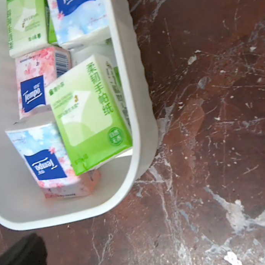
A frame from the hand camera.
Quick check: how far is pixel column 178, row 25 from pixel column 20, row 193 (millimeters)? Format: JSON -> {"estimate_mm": 205}
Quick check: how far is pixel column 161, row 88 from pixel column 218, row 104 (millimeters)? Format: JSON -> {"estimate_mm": 55}
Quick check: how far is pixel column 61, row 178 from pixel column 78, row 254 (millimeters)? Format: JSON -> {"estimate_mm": 88}
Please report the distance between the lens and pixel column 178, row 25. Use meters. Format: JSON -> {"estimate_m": 0.23}
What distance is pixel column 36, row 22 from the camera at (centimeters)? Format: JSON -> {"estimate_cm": 26}
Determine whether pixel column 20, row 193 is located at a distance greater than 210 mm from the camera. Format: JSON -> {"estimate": true}
